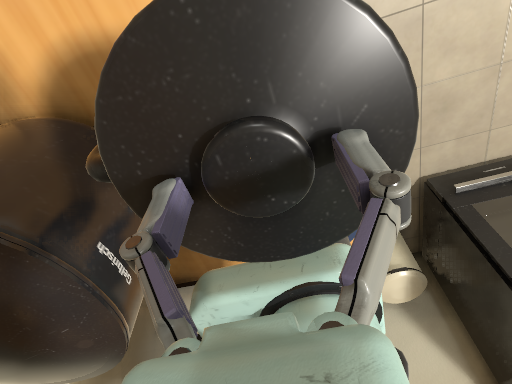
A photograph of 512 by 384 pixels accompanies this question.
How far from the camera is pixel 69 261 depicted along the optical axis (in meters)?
0.23

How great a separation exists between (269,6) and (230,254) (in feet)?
0.42

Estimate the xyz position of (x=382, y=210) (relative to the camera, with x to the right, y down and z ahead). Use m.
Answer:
(0.036, 0.005, 0.086)

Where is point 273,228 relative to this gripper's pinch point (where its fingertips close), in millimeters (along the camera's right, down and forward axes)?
(9, 24, 37)

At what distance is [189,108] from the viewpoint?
0.411 ft

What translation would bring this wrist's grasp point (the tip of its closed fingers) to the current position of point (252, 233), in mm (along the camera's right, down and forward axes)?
(-3, 28, 39)

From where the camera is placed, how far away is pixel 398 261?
1.44 meters

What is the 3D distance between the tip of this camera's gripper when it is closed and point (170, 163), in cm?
4.3

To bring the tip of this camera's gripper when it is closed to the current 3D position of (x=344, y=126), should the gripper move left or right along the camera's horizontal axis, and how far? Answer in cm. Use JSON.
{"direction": "right", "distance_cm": 3.7}

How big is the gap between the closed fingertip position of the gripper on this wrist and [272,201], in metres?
0.01

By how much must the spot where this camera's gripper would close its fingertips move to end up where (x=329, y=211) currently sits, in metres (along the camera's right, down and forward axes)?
(0.038, 0.015, 0.031)

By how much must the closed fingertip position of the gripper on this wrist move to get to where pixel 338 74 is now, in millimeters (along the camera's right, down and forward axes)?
(31, -41, -11)

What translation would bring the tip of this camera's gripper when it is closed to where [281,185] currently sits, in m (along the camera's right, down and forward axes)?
(0.010, 0.002, 0.004)

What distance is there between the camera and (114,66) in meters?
0.12

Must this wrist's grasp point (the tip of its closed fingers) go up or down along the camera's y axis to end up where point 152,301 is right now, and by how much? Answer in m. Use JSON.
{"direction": "down", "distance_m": 0.035}

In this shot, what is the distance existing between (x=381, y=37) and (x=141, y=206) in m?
0.13

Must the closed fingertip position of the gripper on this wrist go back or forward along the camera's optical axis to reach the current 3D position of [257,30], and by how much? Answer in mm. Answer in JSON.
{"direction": "back", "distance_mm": 20}

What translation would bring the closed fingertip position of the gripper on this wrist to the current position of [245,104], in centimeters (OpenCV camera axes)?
(-0.5, -3.1, -0.6)

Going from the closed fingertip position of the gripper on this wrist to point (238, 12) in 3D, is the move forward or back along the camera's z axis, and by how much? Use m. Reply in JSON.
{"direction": "back", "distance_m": 0.023}

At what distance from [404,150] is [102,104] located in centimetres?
13.4
